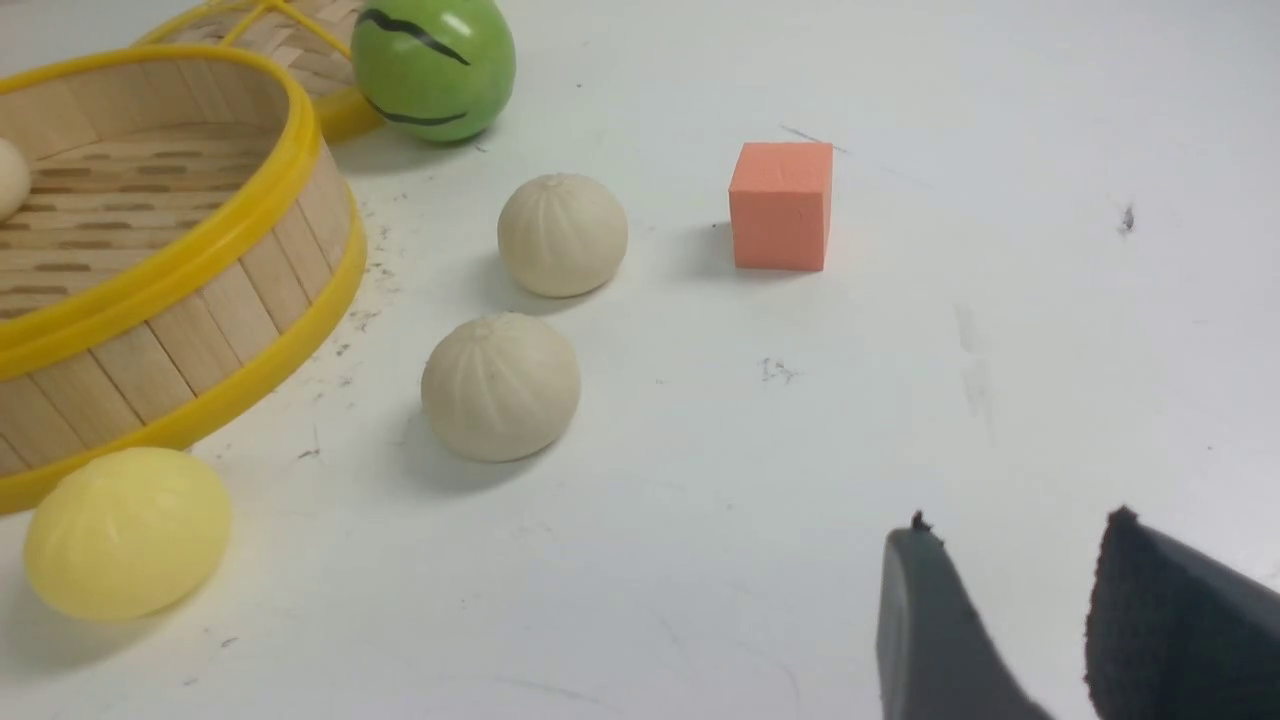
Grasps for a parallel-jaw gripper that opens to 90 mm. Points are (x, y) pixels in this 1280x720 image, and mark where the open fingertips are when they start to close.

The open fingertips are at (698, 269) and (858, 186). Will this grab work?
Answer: Yes

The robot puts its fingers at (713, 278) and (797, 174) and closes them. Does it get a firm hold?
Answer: Yes

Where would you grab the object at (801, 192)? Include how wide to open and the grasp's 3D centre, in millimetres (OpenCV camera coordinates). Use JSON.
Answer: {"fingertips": [[713, 223], [861, 230]], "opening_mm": 57, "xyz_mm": [49, -58, 352]}

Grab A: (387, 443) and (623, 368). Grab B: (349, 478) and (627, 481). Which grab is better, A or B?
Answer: A

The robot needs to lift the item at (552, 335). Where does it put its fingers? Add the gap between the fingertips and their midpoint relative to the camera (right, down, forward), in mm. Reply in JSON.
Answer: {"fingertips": [[400, 447], [614, 373]], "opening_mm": 73, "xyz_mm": [-49, 11, 299]}

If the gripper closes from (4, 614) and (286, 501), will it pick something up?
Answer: Yes

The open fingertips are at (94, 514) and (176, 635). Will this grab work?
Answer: Yes

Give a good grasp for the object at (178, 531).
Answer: [[50, 650], [240, 470]]

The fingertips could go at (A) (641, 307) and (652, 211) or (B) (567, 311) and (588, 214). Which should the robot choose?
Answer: B

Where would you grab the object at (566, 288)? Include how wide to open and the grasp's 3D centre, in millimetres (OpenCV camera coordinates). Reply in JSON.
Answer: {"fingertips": [[455, 290], [671, 219]], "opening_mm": 90, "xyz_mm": [-36, -48, 356]}

